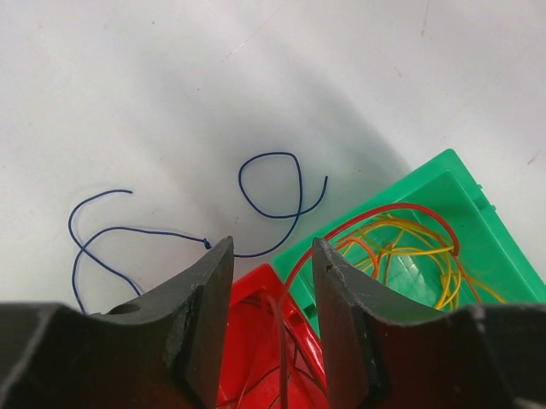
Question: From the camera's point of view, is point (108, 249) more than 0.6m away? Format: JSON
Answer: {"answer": false}

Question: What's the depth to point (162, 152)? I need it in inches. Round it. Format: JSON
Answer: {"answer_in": 11}

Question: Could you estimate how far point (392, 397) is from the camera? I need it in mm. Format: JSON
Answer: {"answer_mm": 59}

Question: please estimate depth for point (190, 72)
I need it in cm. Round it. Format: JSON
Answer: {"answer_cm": 27}

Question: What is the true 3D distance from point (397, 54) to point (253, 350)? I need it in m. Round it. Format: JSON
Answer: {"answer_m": 0.26}

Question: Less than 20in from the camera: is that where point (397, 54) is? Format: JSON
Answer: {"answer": true}

